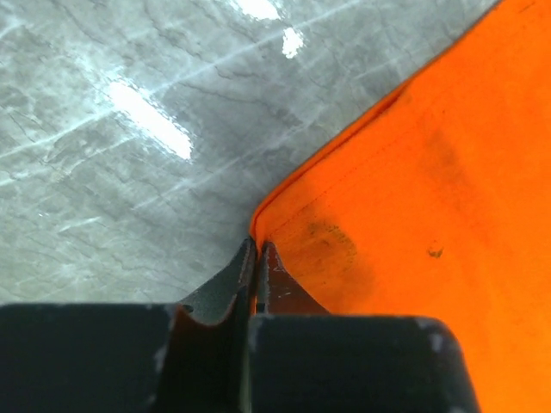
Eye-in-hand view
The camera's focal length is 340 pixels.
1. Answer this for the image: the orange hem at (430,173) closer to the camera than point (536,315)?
Yes.
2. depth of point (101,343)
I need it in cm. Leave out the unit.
3
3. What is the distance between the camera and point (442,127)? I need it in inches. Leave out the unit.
5
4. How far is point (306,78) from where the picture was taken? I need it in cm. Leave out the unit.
13
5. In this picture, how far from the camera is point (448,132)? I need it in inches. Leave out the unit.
5
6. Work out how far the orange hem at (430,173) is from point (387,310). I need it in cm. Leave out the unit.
7
